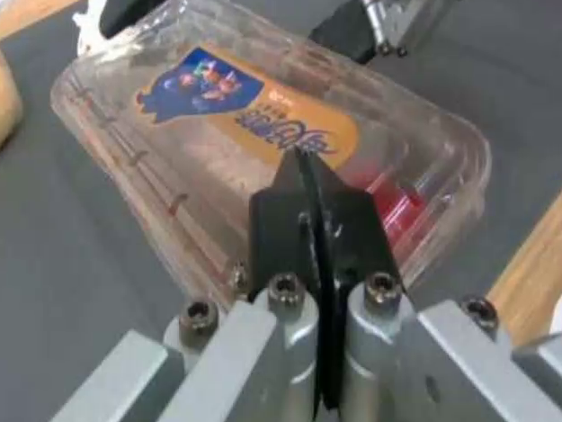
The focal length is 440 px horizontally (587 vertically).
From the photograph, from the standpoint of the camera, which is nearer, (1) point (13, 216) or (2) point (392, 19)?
(2) point (392, 19)

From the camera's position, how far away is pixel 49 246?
0.677ft

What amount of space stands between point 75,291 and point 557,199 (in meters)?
0.207

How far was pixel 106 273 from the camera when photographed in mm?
192

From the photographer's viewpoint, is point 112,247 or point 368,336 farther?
point 112,247

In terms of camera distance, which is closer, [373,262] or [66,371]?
[373,262]

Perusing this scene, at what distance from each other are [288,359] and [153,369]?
2.7cm

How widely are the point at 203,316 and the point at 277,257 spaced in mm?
20

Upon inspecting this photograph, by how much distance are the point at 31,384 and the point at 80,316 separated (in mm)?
26

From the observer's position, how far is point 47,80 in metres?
0.306

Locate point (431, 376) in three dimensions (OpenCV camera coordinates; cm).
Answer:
(2.7, 2.2, 7.9)

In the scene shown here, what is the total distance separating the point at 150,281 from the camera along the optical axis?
18.6 cm

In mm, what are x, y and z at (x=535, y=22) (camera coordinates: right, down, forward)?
(156, -87, 267)

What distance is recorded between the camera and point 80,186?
229 millimetres

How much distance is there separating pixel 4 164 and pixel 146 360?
0.225 meters

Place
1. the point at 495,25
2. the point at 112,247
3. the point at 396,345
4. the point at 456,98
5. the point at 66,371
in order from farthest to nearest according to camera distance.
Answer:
the point at 495,25, the point at 456,98, the point at 112,247, the point at 66,371, the point at 396,345

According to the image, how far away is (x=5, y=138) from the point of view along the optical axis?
0.261m

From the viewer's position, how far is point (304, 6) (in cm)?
32.2

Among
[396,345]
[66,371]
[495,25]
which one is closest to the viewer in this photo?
[396,345]

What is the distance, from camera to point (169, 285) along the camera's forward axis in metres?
0.184

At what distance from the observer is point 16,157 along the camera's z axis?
254 mm

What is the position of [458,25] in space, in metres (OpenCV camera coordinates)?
(0.112, -0.089, 0.277)
